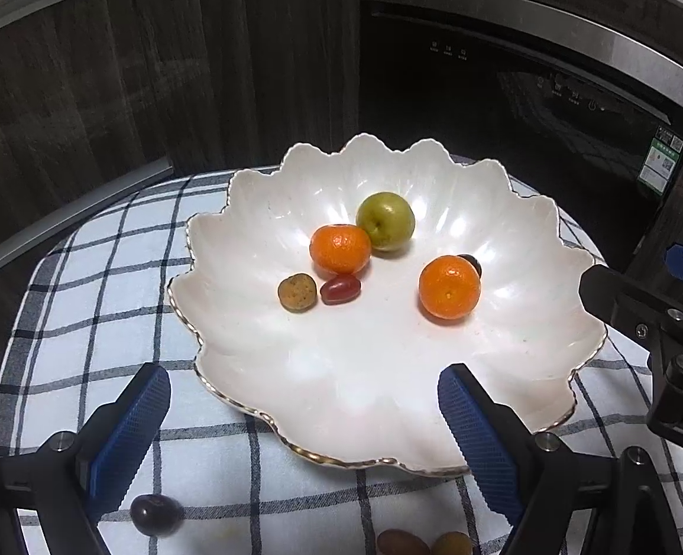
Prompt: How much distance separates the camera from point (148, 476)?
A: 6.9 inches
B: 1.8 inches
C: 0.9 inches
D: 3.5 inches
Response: A: 6.9 inches

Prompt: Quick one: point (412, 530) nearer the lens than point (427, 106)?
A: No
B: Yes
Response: B: Yes

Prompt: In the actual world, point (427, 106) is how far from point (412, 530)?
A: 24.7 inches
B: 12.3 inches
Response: A: 24.7 inches

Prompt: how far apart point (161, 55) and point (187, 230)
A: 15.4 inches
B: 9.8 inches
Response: A: 15.4 inches

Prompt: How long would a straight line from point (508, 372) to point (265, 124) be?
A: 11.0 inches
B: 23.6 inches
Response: B: 23.6 inches

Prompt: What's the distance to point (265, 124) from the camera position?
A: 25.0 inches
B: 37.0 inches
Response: A: 25.0 inches

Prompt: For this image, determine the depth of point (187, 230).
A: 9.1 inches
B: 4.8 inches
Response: A: 9.1 inches

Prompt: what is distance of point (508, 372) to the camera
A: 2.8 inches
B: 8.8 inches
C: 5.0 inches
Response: B: 8.8 inches

